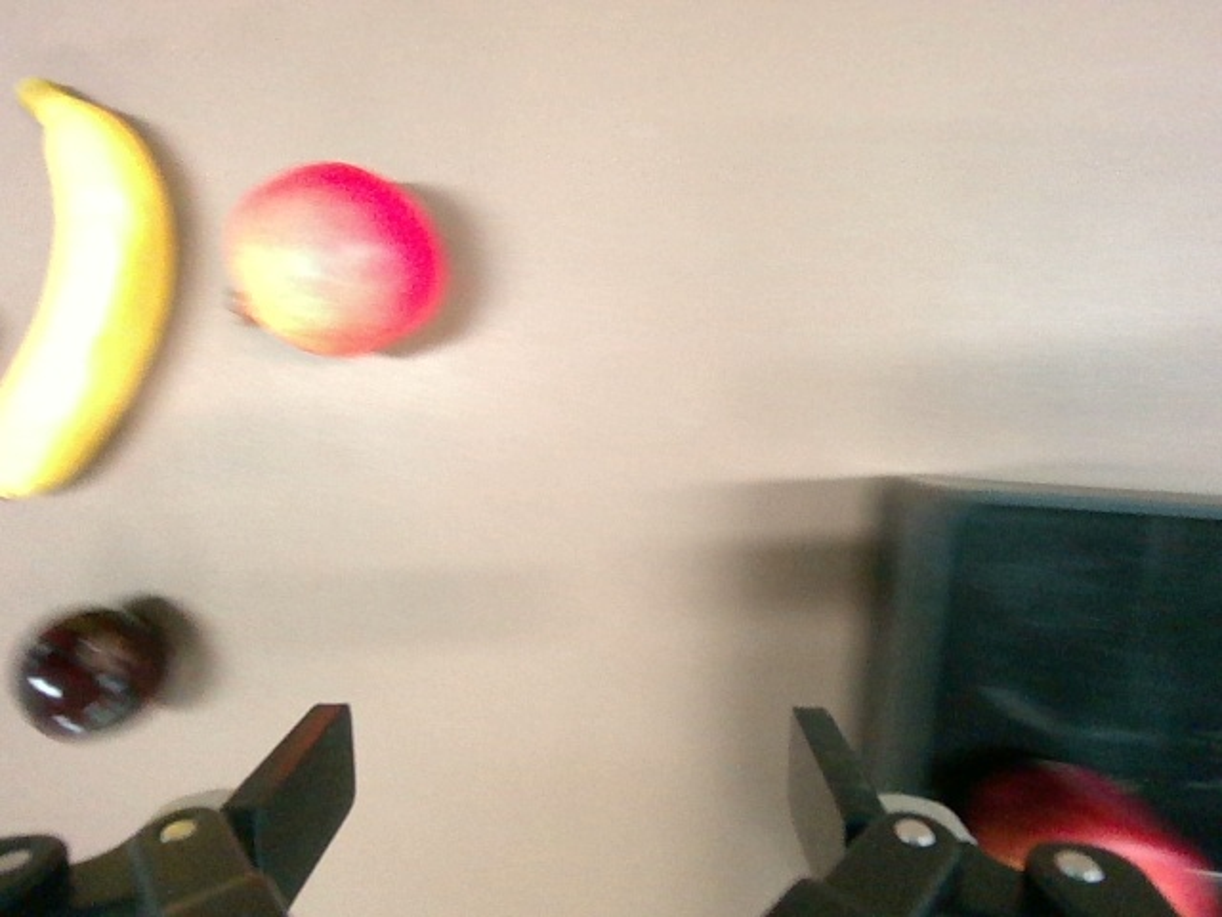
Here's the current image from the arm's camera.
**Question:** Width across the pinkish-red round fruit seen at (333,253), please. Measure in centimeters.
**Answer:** It measures about 8.1 centimeters.

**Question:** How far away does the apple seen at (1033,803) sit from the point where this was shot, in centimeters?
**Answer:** Roughly 29.4 centimeters.

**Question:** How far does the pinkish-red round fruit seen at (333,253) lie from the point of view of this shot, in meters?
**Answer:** Maybe 0.268 meters.

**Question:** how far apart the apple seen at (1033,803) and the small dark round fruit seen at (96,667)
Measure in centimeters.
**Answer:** Close to 40.3 centimeters.

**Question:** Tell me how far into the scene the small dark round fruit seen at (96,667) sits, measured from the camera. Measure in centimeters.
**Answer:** About 32.7 centimeters.

